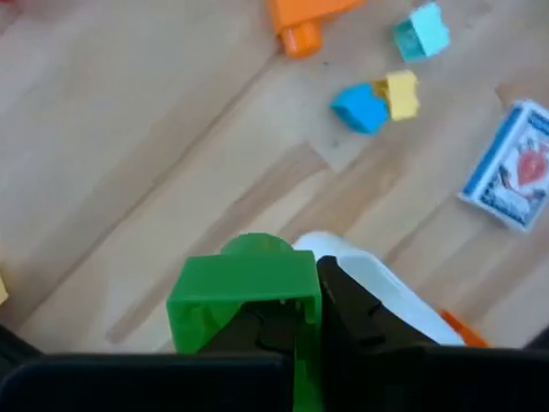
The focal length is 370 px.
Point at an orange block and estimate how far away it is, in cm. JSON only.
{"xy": [296, 21], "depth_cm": 24.4}
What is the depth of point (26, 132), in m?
0.268
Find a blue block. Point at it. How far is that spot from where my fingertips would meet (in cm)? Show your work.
Where the fingertips would meet: pixel (294, 273), depth ≈ 11.0 cm
Blue block: pixel (360, 108), depth ≈ 26.3 cm
Ahead = object depth - fingertip depth = 26.3 - 11.0 = 15.3 cm
Right of the fingertips ≈ 6.1 cm
Down from the fingertips ≈ -9.1 cm
Distance = √(ahead² + right² + down²) = √(15.3² + 6.1² + (-9.1)²) = 18.8 cm
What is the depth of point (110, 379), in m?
0.035
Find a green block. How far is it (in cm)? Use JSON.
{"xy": [261, 270], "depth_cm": 8.5}
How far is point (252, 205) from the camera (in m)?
0.303
